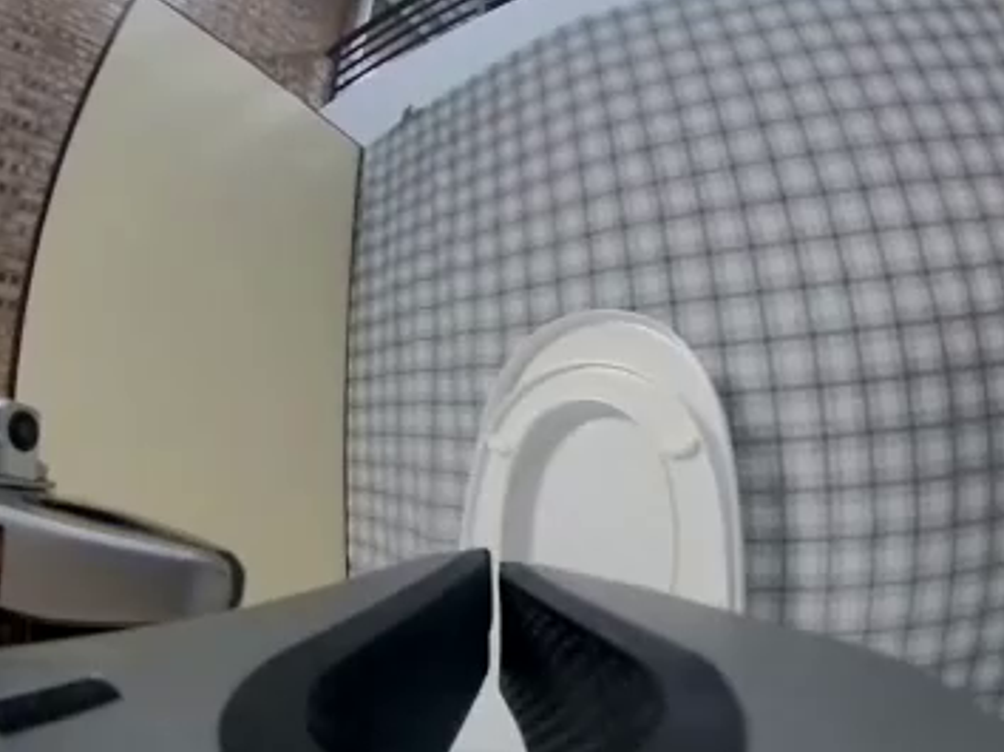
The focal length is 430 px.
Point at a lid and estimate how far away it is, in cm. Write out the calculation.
Location: (602, 469)
Edges: (484, 419), (737, 472)
Size in pixels = sqrt((737 - 484)**2 + (472 - 419)**2) = 258 px
Real size ~ 34.1 cm
Depth = focal length * real size / size in pixels = 430 * 34.1 / 258 = 56.8 cm
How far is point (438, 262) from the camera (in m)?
1.11
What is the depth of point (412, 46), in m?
2.70
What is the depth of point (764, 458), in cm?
62.2
